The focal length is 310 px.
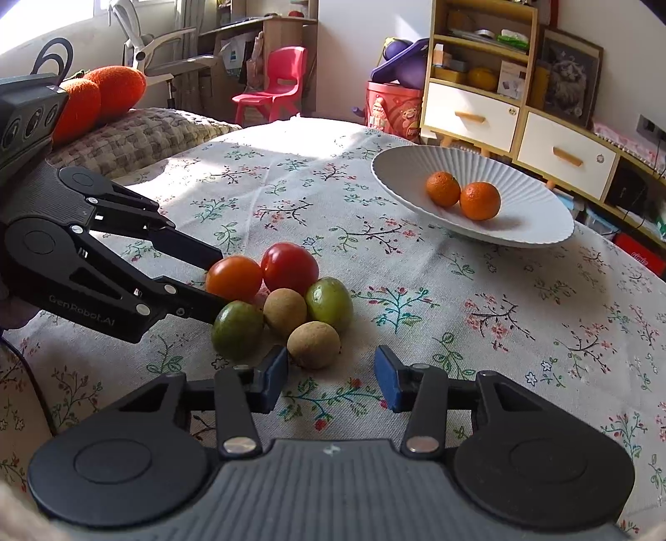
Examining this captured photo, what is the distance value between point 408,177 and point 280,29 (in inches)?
63.72

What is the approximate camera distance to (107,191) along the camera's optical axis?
0.527ft

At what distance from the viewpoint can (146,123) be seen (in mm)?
384

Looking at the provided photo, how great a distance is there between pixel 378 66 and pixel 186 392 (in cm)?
146.1

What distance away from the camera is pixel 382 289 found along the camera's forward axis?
0.686 feet

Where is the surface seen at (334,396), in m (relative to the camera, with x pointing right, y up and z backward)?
(0.002, -0.056, -0.145)

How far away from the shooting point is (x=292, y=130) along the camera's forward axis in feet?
1.504

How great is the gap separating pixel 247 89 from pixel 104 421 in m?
1.887

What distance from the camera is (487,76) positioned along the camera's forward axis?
89.5cm

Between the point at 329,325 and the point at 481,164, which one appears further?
the point at 481,164

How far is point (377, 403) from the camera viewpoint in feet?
0.474

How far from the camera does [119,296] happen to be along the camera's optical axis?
0.110 metres

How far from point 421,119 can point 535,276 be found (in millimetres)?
1071

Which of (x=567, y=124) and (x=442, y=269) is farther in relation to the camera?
(x=567, y=124)

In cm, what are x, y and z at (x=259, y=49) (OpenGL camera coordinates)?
(-37.4, 123.6, -125.9)

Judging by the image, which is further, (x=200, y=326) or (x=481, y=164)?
(x=481, y=164)

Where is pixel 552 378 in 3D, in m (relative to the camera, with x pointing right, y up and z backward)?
(0.141, -0.060, -0.154)

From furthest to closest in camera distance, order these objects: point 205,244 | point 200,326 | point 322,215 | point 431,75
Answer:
point 431,75 > point 322,215 > point 205,244 > point 200,326

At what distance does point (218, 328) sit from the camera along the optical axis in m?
0.153

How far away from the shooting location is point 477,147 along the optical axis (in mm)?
1027

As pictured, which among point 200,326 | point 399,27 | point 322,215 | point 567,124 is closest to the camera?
point 200,326

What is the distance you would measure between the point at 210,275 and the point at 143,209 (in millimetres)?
68

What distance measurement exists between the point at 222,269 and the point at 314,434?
0.110 meters
